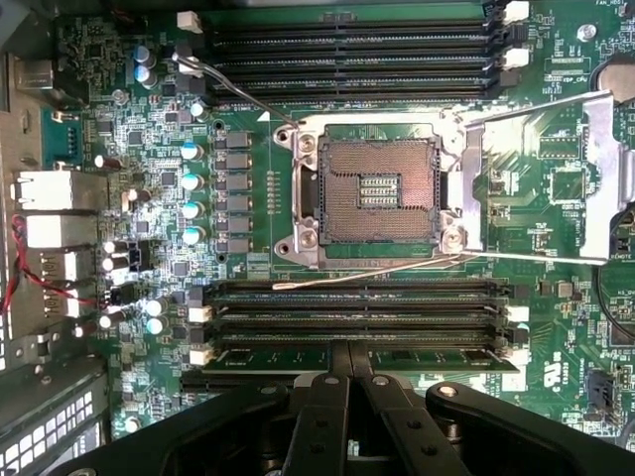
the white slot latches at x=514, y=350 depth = 18 cm
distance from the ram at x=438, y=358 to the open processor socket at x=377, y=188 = 8 cm
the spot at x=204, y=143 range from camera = 20 cm
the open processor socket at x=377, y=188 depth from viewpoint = 19 cm
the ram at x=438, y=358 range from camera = 18 cm
